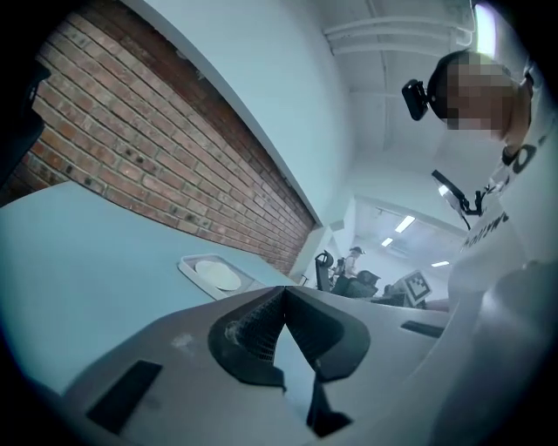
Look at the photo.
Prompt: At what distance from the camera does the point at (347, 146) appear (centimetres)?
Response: I'd say 160.1 cm.

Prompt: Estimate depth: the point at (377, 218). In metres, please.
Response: I'd say 3.625 m.

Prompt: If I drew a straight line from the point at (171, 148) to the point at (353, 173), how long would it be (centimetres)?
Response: I'd say 230.0 cm.

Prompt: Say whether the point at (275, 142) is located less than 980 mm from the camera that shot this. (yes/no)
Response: yes

